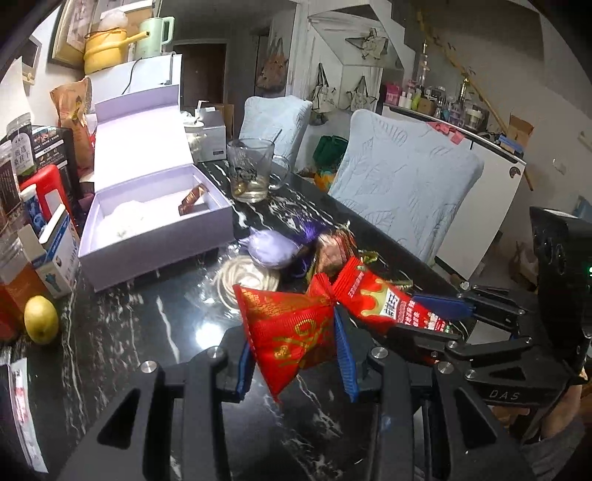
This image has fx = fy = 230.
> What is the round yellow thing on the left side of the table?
A yellow fruit
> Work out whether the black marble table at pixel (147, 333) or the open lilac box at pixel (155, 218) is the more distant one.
the open lilac box
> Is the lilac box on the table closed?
No, its lid is standing open.
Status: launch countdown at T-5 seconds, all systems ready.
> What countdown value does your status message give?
The countdown is at T-5 seconds.
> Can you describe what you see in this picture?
Black gripper fingers hold shiny red packets over a dark marble-patterned table with an open box, a coiled cord, a glass mug and assorted wrapped items, with covered chairs and a cluttered room behind.
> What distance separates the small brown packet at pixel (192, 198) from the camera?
around 14.1 in
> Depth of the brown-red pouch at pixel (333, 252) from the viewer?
around 10.2 in
